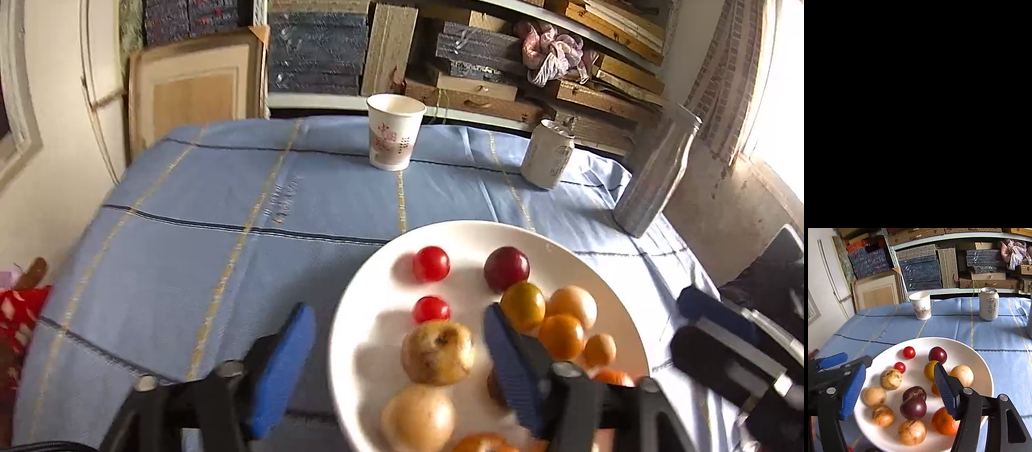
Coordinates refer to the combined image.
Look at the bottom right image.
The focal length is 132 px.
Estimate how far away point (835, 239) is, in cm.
117.4
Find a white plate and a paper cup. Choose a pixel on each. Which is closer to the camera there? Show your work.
White plate: at (982, 369), depth ≈ 19.8 cm
Paper cup: at (921, 305), depth ≈ 41.7 cm
Comparison: 19.8 < 41.7
Closer to the camera: white plate
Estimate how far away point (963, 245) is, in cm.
94.4
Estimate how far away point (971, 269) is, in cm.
97.7
